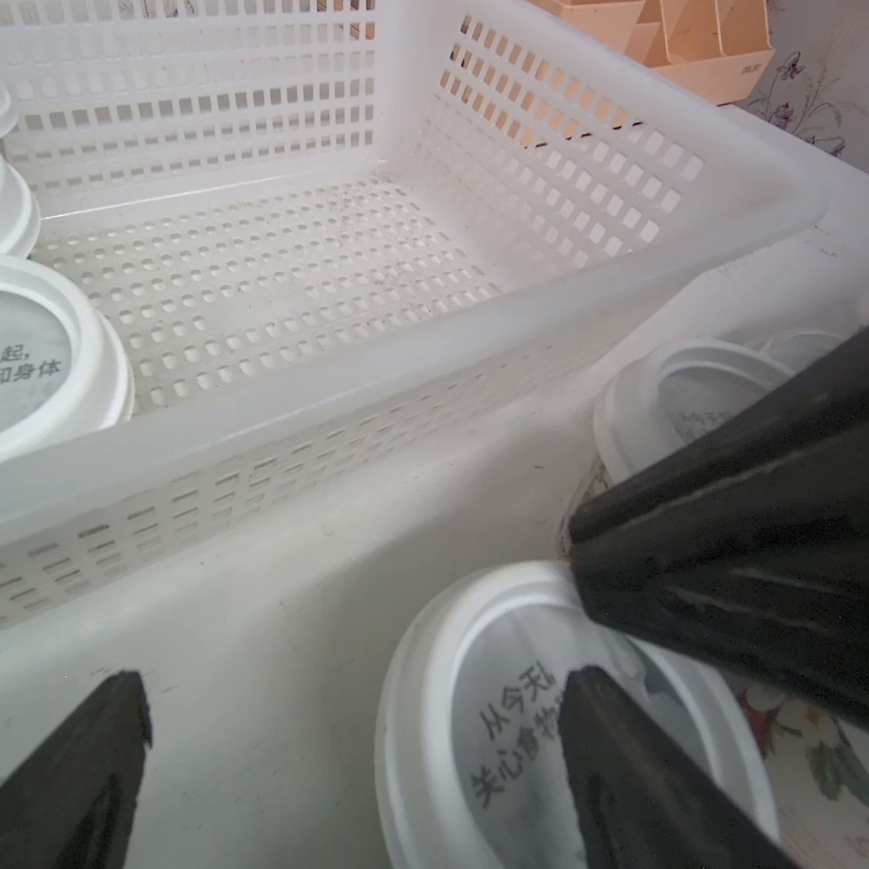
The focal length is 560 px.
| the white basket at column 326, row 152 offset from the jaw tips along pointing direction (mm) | 291 |
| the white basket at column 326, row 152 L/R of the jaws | left |
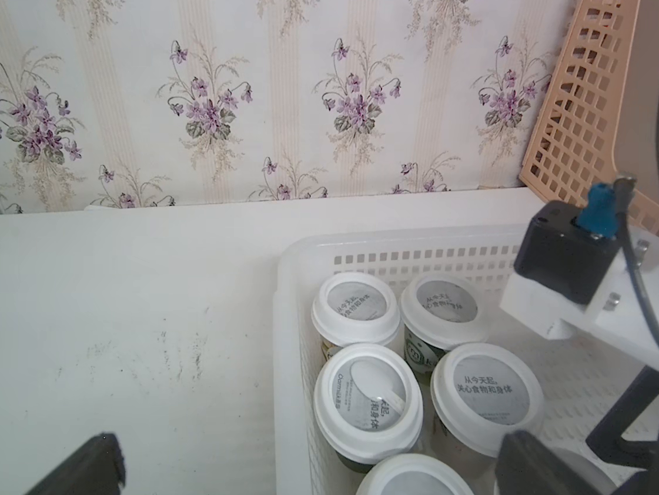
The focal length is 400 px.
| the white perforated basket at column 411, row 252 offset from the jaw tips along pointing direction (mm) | 247 |
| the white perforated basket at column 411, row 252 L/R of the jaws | right |
